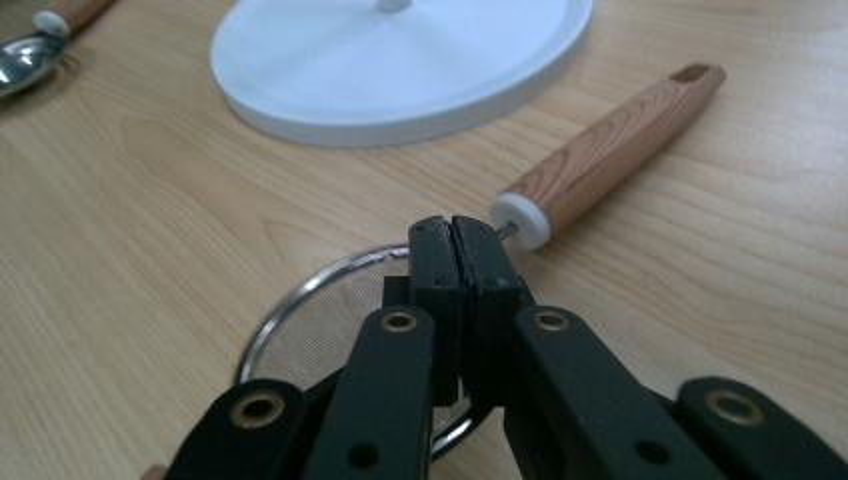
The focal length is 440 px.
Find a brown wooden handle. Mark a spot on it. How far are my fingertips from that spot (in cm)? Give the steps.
Where the fingertips would meet: at (457, 265), depth: about 11.2 cm
Brown wooden handle: at (585, 169), depth: about 13.4 cm
Forward = object depth - fingertip depth = 13.4 - 11.2 = 2.2 cm
Right of the fingertips: about 4.1 cm
Down from the fingertips: about -2.8 cm
Straight-line distance = sqrt(forward^2 + right^2 + down^2) = sqrt(2.2^2 + 4.1^2 + (-2.8)^2) = 5.4 cm
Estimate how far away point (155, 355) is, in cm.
14.2
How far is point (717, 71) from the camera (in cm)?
16.8
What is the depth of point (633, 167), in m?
0.14
